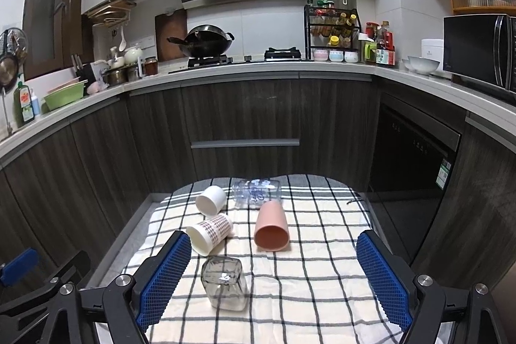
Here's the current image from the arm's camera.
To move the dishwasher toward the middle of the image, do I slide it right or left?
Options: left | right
left

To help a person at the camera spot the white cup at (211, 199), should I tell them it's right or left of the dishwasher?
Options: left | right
left

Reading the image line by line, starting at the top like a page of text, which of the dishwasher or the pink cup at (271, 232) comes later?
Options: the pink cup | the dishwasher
the pink cup

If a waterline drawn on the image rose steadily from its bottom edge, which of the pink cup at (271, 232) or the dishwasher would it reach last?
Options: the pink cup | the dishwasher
the dishwasher

